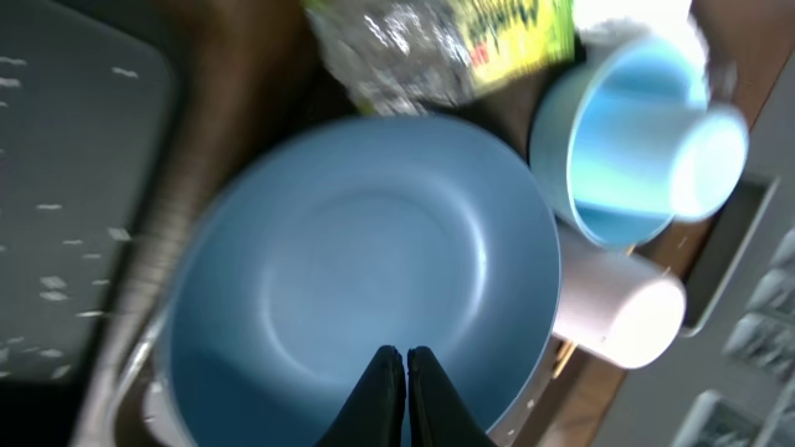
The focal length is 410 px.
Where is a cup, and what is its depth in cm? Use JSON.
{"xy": [661, 149], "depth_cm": 20.1}
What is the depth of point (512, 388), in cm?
24.9
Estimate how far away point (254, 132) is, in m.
0.189
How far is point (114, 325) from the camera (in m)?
0.185
